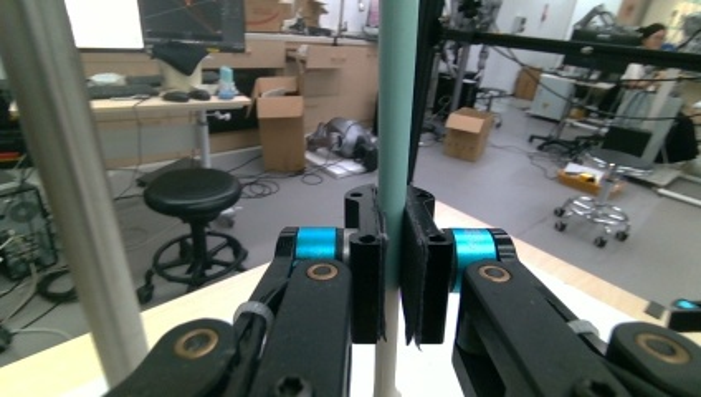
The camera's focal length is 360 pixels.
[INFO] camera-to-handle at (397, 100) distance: 0.08 meters
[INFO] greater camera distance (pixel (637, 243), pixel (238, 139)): pixel (238, 139)
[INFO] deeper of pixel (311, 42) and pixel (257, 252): pixel (311, 42)
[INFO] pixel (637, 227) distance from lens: 2.26 meters
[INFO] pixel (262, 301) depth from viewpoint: 0.07 meters
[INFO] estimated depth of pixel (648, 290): 1.70 meters
